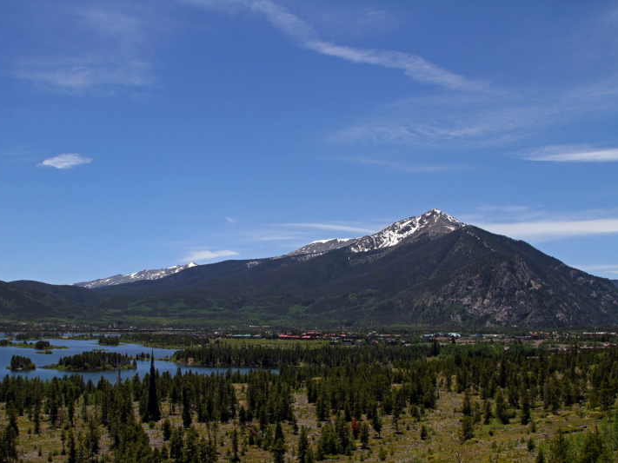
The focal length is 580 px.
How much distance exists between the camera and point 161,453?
74.0m

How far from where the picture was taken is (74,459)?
2975 inches

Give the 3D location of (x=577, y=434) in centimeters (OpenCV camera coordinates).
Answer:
(3342, 2535, 7305)

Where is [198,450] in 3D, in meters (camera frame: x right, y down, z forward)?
(-14.31, 28.36, 74.66)

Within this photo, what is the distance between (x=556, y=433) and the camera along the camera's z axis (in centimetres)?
7589

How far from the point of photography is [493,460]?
6418 cm

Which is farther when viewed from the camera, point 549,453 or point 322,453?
point 322,453

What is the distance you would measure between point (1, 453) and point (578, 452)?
71.6m

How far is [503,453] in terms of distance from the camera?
2738 inches

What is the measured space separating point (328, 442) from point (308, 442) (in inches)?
135

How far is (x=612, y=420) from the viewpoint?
80.4 m

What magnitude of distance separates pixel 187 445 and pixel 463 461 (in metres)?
34.9

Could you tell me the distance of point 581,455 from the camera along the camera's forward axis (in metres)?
57.3

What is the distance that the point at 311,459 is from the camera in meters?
71.9

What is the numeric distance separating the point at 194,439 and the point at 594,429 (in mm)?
53386

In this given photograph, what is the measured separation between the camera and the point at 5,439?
259ft

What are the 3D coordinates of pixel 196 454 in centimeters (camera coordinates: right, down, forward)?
(-1434, 2832, 7310)

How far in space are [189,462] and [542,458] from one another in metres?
40.9

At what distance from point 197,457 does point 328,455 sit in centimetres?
1801
